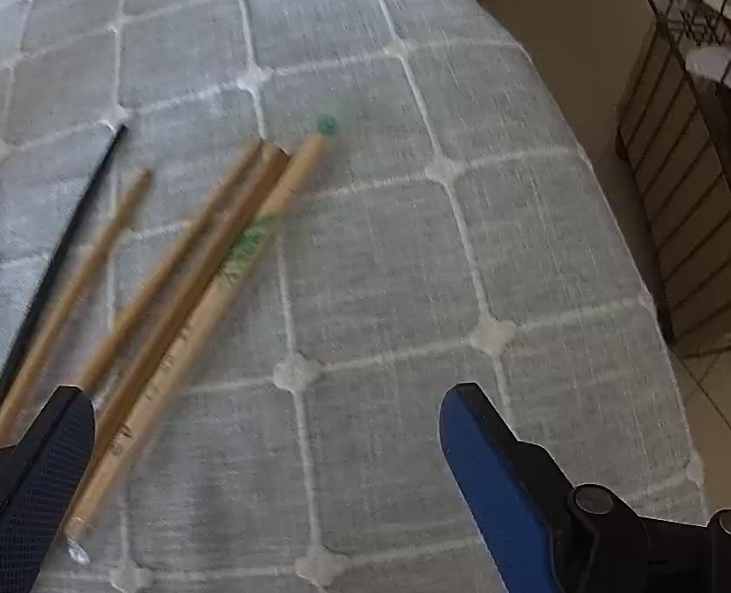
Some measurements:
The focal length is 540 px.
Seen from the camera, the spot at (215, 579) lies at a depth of 6.6 in.
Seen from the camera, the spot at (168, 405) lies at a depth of 7.4 in.
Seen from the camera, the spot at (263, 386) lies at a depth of 7.5 in.
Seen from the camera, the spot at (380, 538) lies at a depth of 6.7 in.
